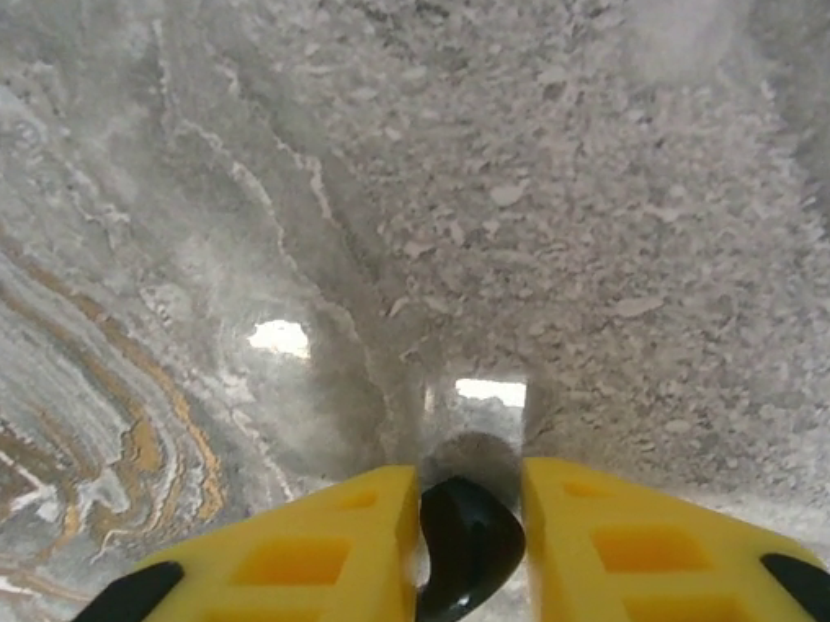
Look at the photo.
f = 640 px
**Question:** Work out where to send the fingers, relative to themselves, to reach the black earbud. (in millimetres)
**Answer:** left 1, down 7, back 5

